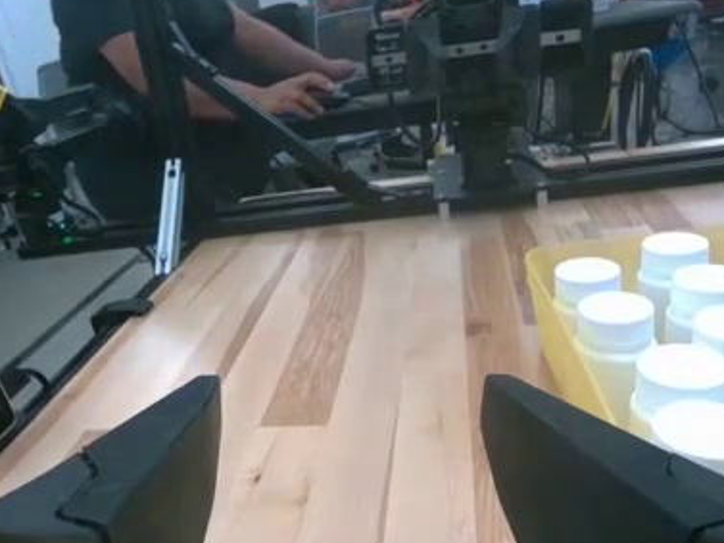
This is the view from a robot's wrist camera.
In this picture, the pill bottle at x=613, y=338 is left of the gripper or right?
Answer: Right, I think.
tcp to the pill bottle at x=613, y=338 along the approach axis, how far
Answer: About 18.6 centimeters, forward only.
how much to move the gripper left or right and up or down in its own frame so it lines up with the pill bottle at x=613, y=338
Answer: Shift 14.8 centimeters to the right and 7.5 centimeters down.
